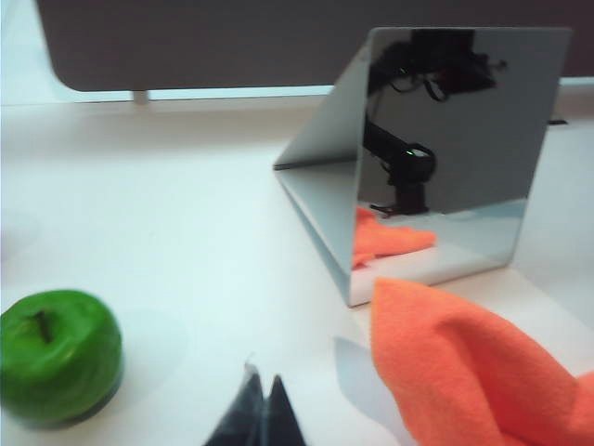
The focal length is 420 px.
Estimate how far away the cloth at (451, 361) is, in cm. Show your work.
Real size ≈ 11.0 cm
Edge pixels: (373, 361), (558, 361)
Size in the image = 558 − 373 = 185 px
Distance = focal length × real size ÷ size in the image = 420 × 11.0 ÷ 185 = 25.0 cm
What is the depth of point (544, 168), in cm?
60.5
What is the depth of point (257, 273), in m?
0.401
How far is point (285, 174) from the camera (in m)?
0.512
